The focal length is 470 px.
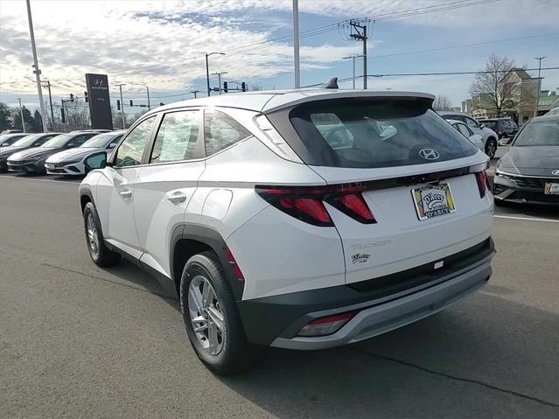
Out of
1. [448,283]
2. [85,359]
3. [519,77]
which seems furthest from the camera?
[519,77]

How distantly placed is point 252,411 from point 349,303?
879mm

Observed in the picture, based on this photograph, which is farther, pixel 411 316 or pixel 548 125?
pixel 548 125

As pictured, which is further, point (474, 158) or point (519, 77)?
point (519, 77)

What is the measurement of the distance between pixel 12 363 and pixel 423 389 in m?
2.84

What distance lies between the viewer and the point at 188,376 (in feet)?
10.2

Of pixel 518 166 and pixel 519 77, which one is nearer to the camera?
pixel 518 166

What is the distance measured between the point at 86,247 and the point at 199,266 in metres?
4.17

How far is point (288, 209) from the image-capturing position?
2.46 meters

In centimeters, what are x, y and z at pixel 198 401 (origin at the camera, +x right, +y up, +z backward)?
(-49, -116, -284)

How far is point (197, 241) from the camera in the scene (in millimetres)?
3112

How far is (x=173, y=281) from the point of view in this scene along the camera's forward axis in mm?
3524

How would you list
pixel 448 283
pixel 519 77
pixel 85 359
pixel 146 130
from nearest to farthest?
pixel 448 283 < pixel 85 359 < pixel 146 130 < pixel 519 77

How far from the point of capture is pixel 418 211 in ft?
8.83

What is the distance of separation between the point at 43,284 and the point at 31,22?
115 feet

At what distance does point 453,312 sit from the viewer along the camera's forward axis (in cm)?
391

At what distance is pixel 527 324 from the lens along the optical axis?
3.63 m

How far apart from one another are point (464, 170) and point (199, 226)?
1717mm

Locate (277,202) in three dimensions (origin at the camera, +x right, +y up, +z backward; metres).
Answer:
(-0.01, 0.04, -2.49)

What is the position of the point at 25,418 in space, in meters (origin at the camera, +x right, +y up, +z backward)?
(-1.48, -1.22, -2.76)

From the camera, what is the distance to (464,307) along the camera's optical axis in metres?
4.00

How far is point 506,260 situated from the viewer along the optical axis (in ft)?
17.2

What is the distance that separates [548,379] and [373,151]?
1.77m
